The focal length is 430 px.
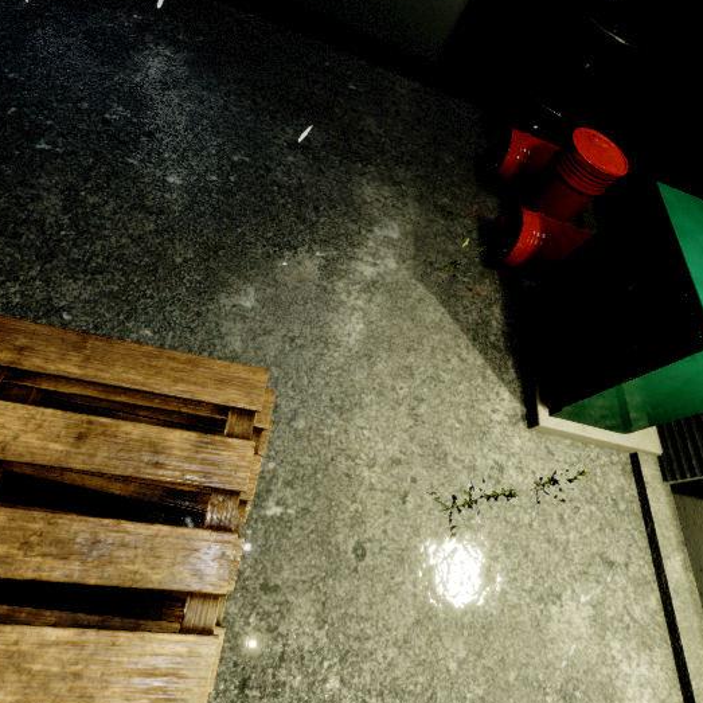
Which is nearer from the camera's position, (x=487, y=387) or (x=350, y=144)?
(x=487, y=387)

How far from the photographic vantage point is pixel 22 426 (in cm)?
140

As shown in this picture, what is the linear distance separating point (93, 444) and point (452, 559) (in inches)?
97.4

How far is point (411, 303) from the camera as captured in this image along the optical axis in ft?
12.6

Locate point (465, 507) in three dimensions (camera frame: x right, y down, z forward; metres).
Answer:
(0.83, 1.12, 3.22)

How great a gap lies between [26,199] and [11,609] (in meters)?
2.87

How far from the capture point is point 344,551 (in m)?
2.83

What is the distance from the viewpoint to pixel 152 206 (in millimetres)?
3386

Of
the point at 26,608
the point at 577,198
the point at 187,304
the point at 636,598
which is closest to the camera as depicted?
the point at 26,608

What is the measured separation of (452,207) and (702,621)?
13.3ft

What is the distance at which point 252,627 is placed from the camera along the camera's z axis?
2513 mm

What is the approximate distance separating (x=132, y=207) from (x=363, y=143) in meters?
2.51

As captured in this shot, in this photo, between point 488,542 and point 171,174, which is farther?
point 171,174

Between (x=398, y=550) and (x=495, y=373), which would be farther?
(x=495, y=373)

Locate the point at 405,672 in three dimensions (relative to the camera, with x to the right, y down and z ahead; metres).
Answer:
(0.32, 1.88, 2.68)

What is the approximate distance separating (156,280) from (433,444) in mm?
2419

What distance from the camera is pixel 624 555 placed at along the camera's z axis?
11.5ft

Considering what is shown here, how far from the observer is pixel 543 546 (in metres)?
3.30

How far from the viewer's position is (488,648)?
2.89 m

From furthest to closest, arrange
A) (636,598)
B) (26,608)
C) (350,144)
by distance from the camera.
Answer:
(350,144) > (636,598) > (26,608)

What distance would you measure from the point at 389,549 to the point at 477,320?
2.14 meters

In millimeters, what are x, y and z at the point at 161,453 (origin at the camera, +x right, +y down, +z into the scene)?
(-655, 346, 1507)

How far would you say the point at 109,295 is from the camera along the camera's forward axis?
2.99 meters
